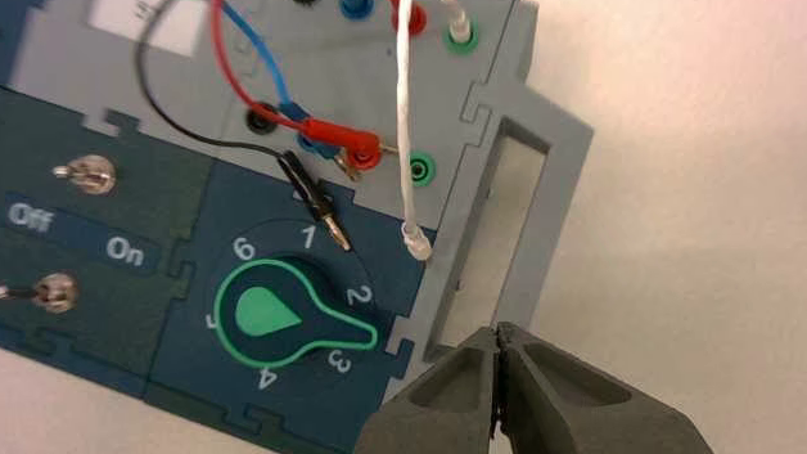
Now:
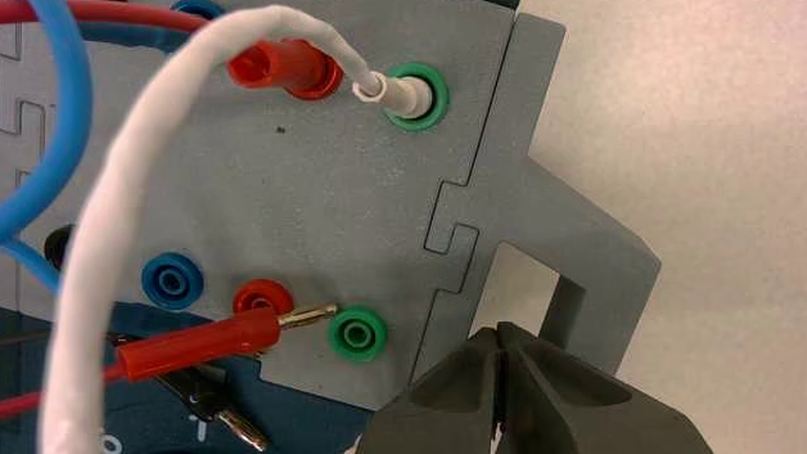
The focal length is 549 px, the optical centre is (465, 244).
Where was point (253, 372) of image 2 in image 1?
[349, 198]
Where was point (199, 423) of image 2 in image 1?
[309, 234]
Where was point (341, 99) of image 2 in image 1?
[423, 35]
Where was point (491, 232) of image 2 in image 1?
[498, 111]
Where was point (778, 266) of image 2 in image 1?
[702, 224]
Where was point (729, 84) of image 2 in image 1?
[655, 98]
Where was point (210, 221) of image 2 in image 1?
[341, 101]
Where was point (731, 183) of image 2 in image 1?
[663, 163]
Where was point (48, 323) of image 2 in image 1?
[230, 163]
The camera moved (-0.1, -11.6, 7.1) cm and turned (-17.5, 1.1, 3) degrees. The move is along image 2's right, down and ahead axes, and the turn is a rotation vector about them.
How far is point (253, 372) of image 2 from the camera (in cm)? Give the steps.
Same point in image 1: (349, 198)
Lens distortion: small
Without the rotation = (349, 198) rotated by (17.5, -1.1, -3) degrees = (322, 26)
Disparity in y = 26 - 372 = -346 px
Pixels from centre = 26 - 244 = -218 px
Depth = (focal length * move down - pixels from centre * move ahead) / disparity = (549 * (-11.6) - (-218) * 7.1) / (-346) = (-6368.4 - (-1547.8)) / (-346) = -4820.6 / (-346) = 13.9 cm
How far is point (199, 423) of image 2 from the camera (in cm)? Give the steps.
Same point in image 1: (309, 234)
Lens distortion: small
Without the rotation = (309, 234) rotated by (17.5, -1.1, -3) degrees = (284, 69)
Disparity in y = 69 - 423 = -354 px
Pixels from centre = 69 - 244 = -175 px
Depth = (focal length * move down - pixels from centre * move ahead) / disparity = (549 * (-11.6) - (-175) * 7.1) / (-354) = (-6368.4 - (-1242.5)) / (-354) = -5125.9 / (-354) = 14.5 cm
